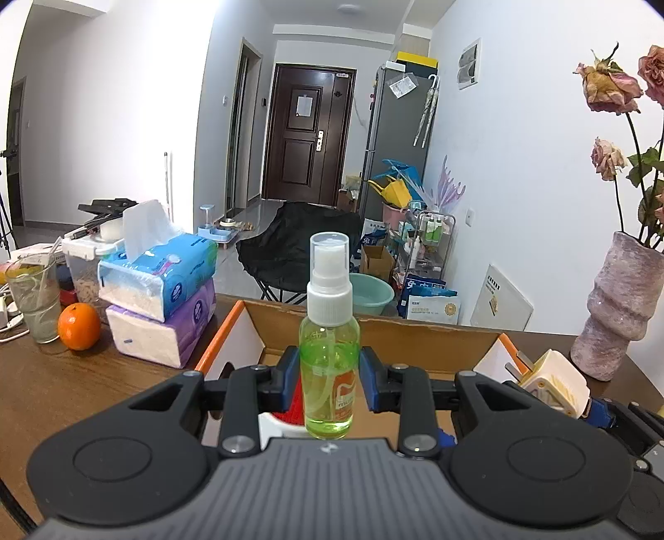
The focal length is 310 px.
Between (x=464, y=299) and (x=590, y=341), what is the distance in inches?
49.88

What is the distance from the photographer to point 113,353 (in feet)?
1.052

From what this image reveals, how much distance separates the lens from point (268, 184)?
459.4 cm

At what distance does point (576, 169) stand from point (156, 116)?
9.547 ft

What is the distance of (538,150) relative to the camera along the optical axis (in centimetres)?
98.8

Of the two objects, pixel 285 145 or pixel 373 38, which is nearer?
pixel 373 38

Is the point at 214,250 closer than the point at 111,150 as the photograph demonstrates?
Yes

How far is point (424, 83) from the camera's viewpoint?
7.819 feet

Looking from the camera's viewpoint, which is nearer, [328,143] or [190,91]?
[190,91]

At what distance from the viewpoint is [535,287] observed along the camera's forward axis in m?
0.995

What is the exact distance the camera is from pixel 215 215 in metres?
3.012

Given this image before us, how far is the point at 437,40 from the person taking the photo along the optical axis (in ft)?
7.739

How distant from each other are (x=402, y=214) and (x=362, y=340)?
2137 millimetres

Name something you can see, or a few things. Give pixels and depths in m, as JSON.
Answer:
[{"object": "cardboard box", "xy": [376, 328], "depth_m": 0.359}, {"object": "spray bottle", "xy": [330, 374], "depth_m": 0.140}]

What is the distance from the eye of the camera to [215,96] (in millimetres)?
2395

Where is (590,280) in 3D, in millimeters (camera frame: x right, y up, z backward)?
(783, -9, -691)

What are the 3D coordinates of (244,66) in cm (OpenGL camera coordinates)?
(-103.0, 252.6, -300.1)

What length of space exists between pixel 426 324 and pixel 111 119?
3199 millimetres
